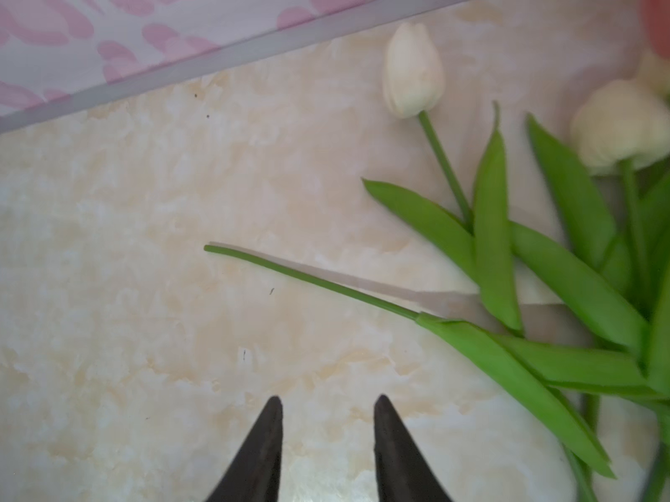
the thin green stem at (309, 279) distance from lens (centimeters): 19.0
